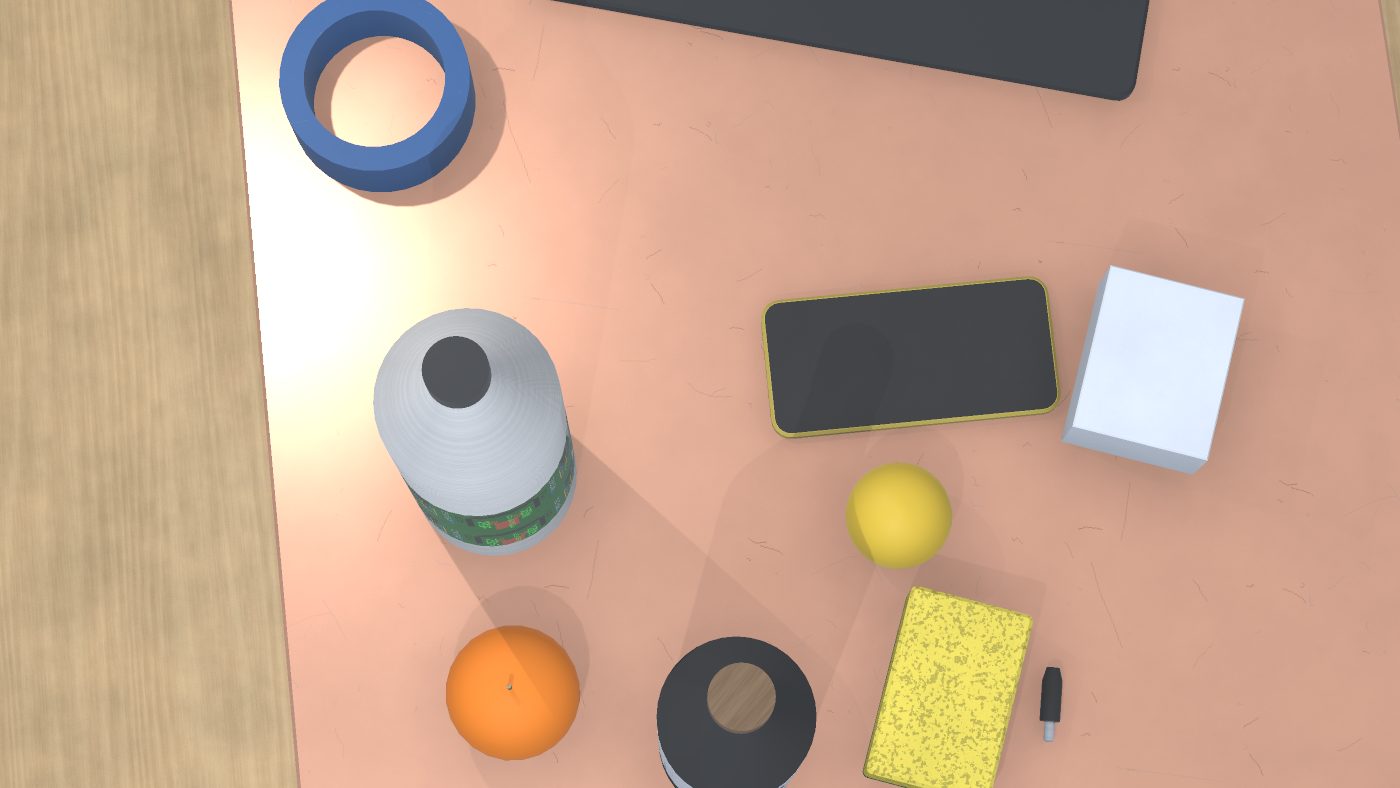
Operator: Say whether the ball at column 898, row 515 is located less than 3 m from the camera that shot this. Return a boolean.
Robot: true
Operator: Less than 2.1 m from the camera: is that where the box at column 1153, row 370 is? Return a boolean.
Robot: true
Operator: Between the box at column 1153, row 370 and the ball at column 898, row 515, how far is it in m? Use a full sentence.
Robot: The vector from the ball at column 898, row 515 to the box at column 1153, row 370 has a length of 0.16 m.
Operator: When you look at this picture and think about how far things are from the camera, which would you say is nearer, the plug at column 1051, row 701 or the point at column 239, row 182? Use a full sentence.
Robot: Between the plug at column 1051, row 701 and the point at column 239, row 182, the one closer to the camera is the plug at column 1051, row 701.
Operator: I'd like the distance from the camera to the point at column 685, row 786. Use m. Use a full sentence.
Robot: By my estimate, the point at column 685, row 786 is 1.54 m from the camera.
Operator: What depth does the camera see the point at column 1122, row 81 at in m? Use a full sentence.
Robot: From the viewpoint of this photo, the point at column 1122, row 81 is 1.72 m away.
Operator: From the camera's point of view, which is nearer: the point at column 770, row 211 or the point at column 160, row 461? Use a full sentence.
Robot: Out of the point at column 770, row 211 and the point at column 160, row 461, closest to the camera is the point at column 770, row 211.
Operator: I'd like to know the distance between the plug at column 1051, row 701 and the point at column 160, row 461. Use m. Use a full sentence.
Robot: distance from the plug at column 1051, row 701 to the point at column 160, row 461 is roughly 0.91 m
